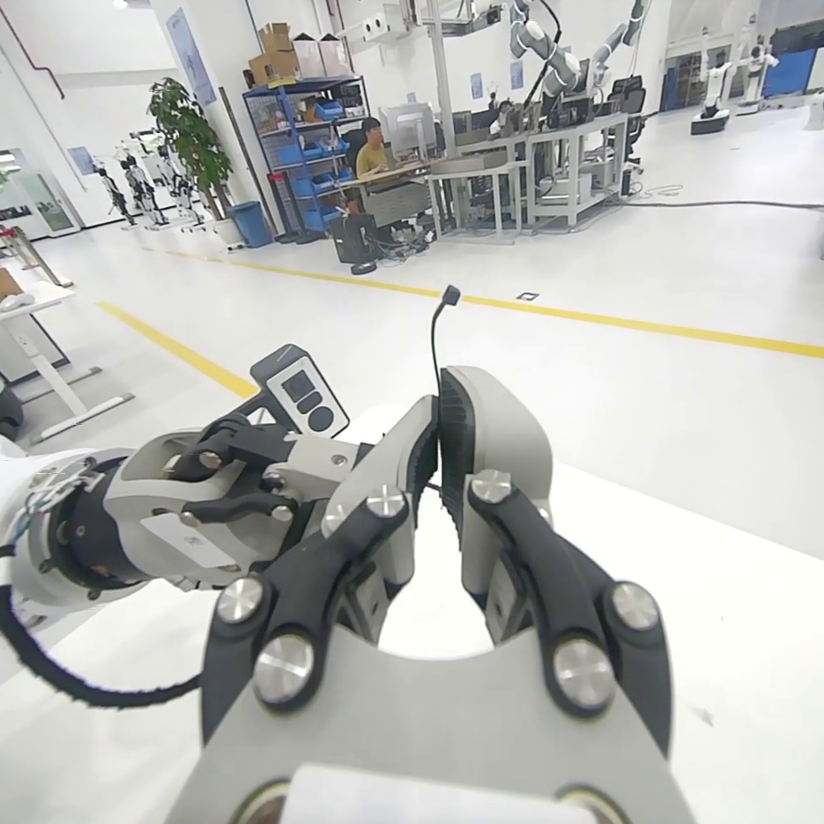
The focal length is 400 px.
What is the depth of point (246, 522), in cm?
16.9
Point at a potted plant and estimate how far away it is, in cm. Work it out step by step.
Location: (174, 107)
Edges: (180, 158), (217, 135)
Apparent size = √((217 − 180)² + (158 − 135)²) = 44 px
Real size ≈ 53.1 cm
Distance = focal length × real size ÷ apparent size = 400 × 53.1 ÷ 44 = 482.7 cm
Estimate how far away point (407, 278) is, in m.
3.383
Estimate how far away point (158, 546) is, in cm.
17.8
